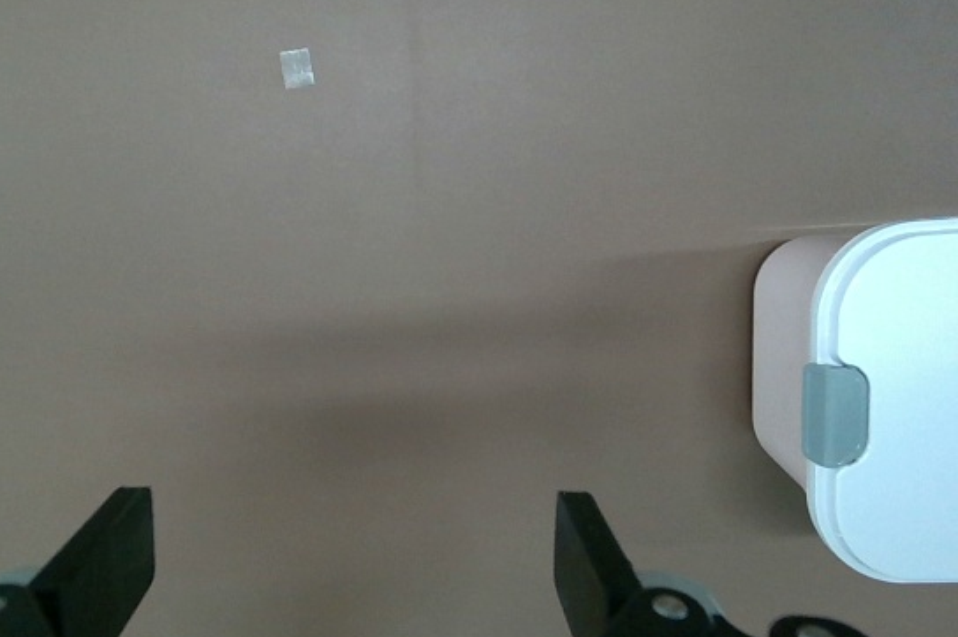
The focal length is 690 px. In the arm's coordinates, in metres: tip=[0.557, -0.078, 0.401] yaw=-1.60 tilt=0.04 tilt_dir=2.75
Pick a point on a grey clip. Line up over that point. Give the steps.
Grey clip: at (835, 391)
Where the gripper would land: (395, 261)
Gap right in the picture: about 0.277 m
Gap up in the picture: about -0.065 m
Picture right, in the arm's axes = (cos(yaw), sin(yaw)) = (cos(-1.60), sin(-1.60)) = (-0.029, -1.000)
Picture up, in the arm's axes = (-sin(yaw), cos(yaw)) = (1.000, -0.029)
Move = gap right * picture right + gap up * picture up = 0.277 * (-0.029, -1.000) + (-0.065) * (1.000, -0.029) = (-0.073, -0.275) m
Goal = tip + move = (0.557, -0.078) + (-0.073, -0.275) = (0.484, -0.353) m
Distance to move = sqrt((-0.073)^2 + (-0.275)^2) = 0.285 m
Lined up before the move (within 0.02 m)? 0.285 >= 0.02, so no
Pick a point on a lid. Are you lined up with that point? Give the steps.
Lid: at (881, 386)
Where the gripper would land: (395, 261)
Gap right in the picture: about 0.306 m
Gap up in the picture: about -0.062 m
Picture right, in the arm's axes = (cos(yaw), sin(yaw)) = (cos(-1.60), sin(-1.60)) = (-0.029, -1.000)
Picture up, in the arm's axes = (-sin(yaw), cos(yaw)) = (1.000, -0.029)
Move = gap right * picture right + gap up * picture up = 0.306 * (-0.029, -1.000) + (-0.062) * (1.000, -0.029) = (-0.071, -0.304) m
Goal = tip + move = (0.557, -0.078) + (-0.071, -0.304) = (0.486, -0.382) m
Distance to move = sqrt((-0.071)^2 + (-0.304)^2) = 0.312 m
Lined up (within 0.02 m)? 0.312 >= 0.02, so no
